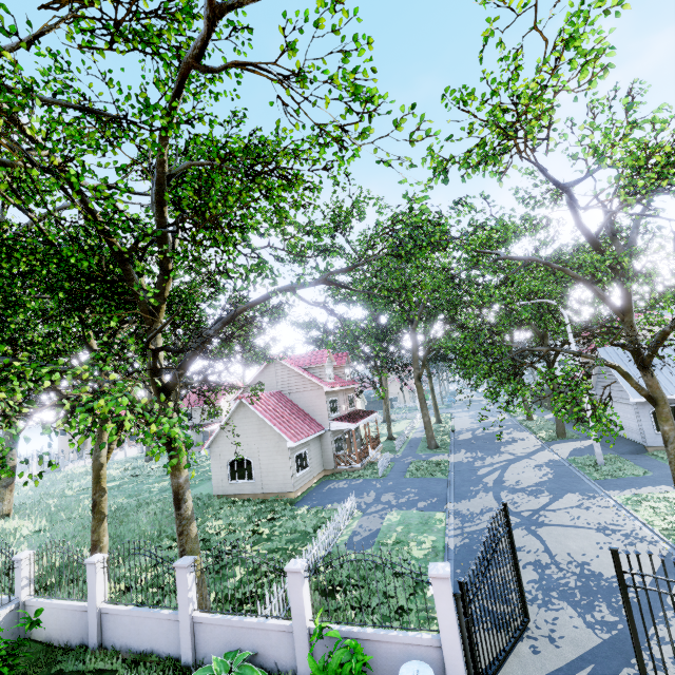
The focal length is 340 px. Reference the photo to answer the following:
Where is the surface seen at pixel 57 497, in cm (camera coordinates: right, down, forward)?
(-2462, 1405, 2967)

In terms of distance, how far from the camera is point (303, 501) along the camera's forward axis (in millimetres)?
19688

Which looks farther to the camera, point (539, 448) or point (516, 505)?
point (539, 448)

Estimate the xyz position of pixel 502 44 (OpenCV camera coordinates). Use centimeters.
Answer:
(294, -521, 601)

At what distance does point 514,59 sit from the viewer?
600cm

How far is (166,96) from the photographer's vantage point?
282 inches

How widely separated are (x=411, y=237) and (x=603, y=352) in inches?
809

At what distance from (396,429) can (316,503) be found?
25.2 metres

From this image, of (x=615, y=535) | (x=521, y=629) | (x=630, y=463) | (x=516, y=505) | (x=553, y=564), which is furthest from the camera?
(x=630, y=463)

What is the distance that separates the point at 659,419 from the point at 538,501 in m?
6.30

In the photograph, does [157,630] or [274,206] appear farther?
[274,206]

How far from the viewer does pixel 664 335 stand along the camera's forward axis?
11234mm

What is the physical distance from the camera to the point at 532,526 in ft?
44.2

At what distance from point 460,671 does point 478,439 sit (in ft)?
89.0

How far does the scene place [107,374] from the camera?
13.8 metres

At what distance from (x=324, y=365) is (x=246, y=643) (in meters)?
19.3

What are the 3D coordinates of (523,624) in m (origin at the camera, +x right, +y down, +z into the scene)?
(4.58, 7.08, 8.31)

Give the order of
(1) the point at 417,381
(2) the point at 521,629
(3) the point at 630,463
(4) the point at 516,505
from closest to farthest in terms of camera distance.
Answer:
(2) the point at 521,629
(4) the point at 516,505
(3) the point at 630,463
(1) the point at 417,381

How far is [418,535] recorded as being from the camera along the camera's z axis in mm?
14039

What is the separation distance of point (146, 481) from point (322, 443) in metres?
19.0

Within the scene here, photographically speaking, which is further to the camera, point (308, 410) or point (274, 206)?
point (308, 410)

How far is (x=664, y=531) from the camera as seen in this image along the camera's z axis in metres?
11.9

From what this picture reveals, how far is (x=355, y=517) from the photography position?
16609 millimetres
